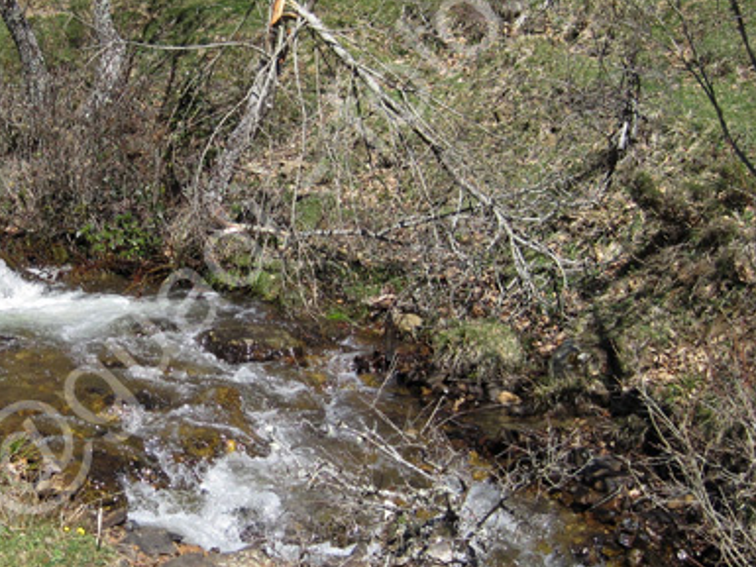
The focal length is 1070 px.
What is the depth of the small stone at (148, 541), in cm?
685.5
